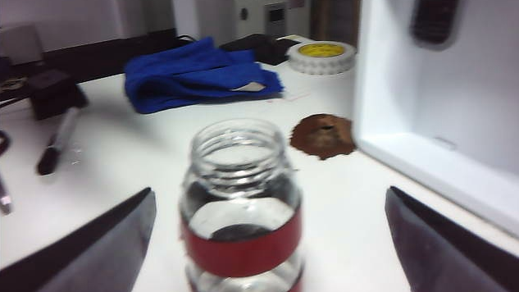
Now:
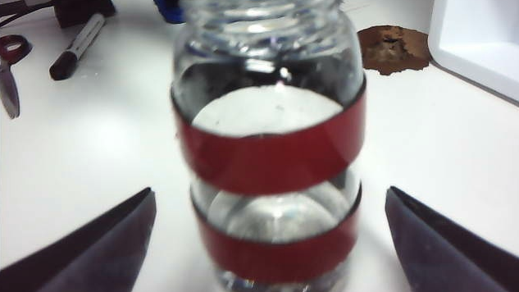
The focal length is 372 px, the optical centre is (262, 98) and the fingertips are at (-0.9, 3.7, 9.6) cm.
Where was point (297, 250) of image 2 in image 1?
out of view
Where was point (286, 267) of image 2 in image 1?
out of view
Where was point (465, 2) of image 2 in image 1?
[374, 105]
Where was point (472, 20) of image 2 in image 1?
[381, 117]
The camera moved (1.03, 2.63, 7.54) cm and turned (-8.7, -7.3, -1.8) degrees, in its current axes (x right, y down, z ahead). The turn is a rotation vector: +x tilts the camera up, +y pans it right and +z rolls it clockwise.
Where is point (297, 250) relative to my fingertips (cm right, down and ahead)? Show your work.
Same point in image 1: out of view, so can't triangulate
Estimated depth ~ 11.7 cm
Right of the camera = (x - centre x) * depth / focal length = (297 - 262) * 11.7 / 372 = 1.1 cm
Down from the camera = (y - centre y) * depth / focal length = (250 - 98) * 11.7 / 372 = 4.8 cm
From the fingertips = (right, down, depth) - fingertips = (1.1, 4.8, 11.7) - (-0.9, 3.7, 9.6) = (2.0, 1.1, 2.1) cm
Would closing now pinch that exact spot? no
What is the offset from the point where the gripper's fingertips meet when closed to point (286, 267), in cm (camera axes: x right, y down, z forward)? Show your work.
Same point in image 1: out of view, so can't triangulate
Estimated depth ~ 12.1 cm
Right of the camera = (x - centre x) * depth / focal length = (286 - 262) * 12.1 / 372 = 0.8 cm
Down from the camera = (y - centre y) * depth / focal length = (267 - 98) * 12.1 / 372 = 5.5 cm
From the fingertips = (right, down, depth) - fingertips = (0.8, 5.5, 12.1) - (-0.9, 3.7, 9.6) = (1.7, 1.8, 2.5) cm
Would closing now pinch that exact spot? no
